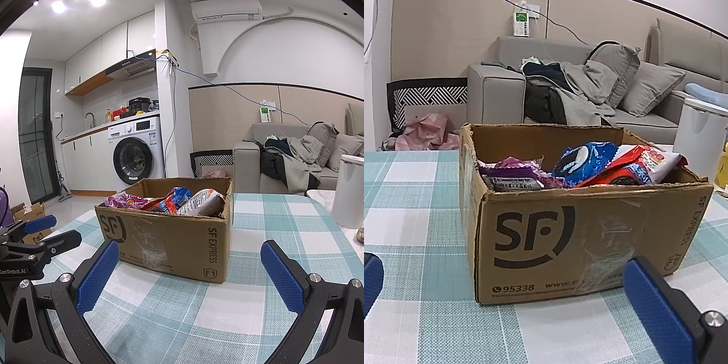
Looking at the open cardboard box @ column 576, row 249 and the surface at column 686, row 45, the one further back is the surface at column 686, row 45.
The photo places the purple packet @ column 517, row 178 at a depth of 182 millimeters.
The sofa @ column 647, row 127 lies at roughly 1478 millimeters from the camera.
